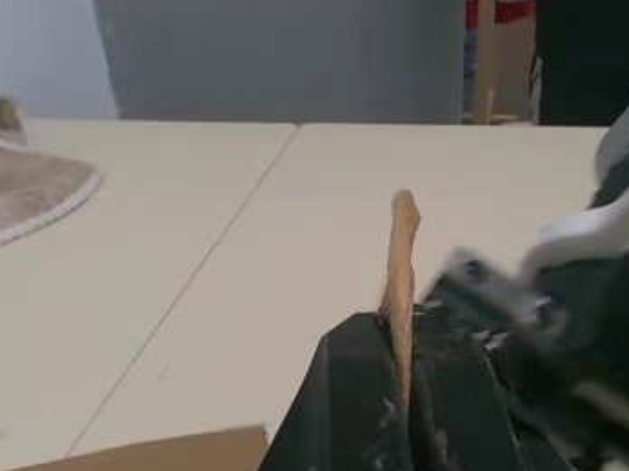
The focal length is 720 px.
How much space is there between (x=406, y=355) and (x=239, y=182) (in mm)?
541

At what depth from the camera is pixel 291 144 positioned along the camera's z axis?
0.674 m

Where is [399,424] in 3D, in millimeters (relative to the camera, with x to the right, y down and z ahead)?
(8, 17, 64)

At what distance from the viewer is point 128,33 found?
0.974 metres

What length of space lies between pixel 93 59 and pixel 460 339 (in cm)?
96.5

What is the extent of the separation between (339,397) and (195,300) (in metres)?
0.393

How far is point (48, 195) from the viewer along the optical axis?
588 mm

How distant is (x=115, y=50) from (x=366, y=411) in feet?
3.258

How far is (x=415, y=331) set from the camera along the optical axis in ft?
0.259

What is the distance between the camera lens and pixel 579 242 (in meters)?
0.165

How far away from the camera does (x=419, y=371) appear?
0.235 ft

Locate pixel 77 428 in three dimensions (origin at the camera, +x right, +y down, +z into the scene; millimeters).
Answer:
(-119, 97, 358)

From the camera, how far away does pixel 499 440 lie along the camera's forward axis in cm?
6.3

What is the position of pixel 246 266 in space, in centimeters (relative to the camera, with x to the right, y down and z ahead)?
(-4.5, 2.1, 48.5)

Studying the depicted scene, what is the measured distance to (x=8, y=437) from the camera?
1.162 feet

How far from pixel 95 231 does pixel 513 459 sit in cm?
52.1

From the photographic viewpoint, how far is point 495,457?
0.061 metres

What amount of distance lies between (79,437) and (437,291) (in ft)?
0.820
